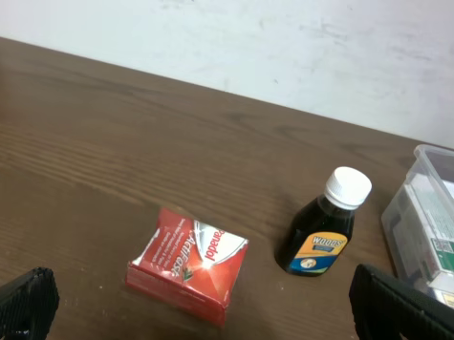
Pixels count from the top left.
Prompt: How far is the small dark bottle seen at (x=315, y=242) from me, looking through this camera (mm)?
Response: Around 266 mm.

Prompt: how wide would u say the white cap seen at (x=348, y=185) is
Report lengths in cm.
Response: Around 3.0 cm.

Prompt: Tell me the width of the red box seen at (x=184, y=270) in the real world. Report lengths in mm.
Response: Around 75 mm.

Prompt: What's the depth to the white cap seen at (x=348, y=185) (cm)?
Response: Around 23.4 cm.

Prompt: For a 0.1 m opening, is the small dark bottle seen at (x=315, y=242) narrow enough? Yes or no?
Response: Yes.

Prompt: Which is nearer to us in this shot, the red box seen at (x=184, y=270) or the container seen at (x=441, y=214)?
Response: The red box.

